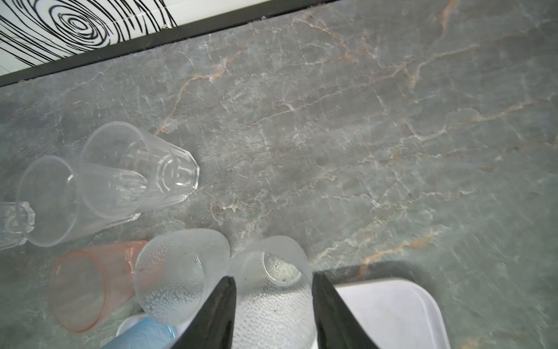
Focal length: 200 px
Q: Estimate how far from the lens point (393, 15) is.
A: About 0.224 metres
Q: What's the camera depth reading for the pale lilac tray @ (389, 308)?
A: About 0.203 metres
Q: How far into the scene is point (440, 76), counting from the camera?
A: About 0.211 metres
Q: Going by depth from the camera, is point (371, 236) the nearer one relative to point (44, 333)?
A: Yes
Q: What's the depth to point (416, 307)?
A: About 0.198 metres
